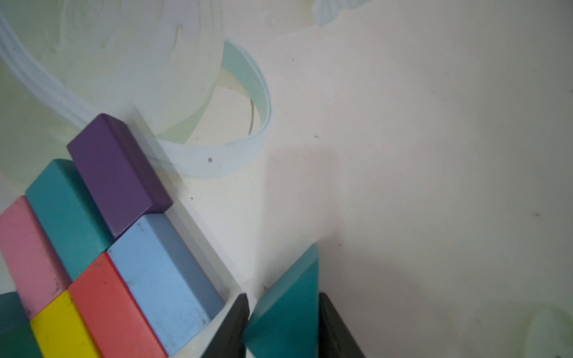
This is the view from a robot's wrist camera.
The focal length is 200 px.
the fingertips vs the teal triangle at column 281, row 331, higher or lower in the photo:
higher
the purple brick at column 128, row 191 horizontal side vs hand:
left
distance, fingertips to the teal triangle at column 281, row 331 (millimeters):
19
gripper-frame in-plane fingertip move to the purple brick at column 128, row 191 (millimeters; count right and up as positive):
-81, 39
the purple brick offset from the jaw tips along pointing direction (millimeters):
30
